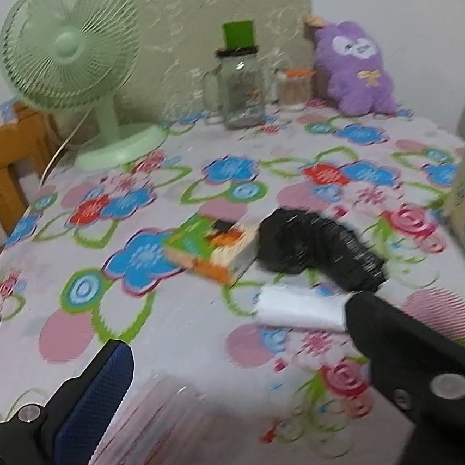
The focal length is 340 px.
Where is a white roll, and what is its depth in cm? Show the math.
Location: (282, 306)
Opposite edges: (299, 328), (304, 288)
Size in pixels = √((304 - 299)² + (328 - 288)²) = 40 px
Real size ≈ 2.8 cm
Depth = focal length × real size / size in pixels = 340 × 2.8 / 40 = 23.8 cm
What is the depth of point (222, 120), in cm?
55.3
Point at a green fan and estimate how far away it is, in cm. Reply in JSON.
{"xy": [70, 36], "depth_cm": 31.1}
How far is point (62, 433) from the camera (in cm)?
6.3
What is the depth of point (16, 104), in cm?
48.7
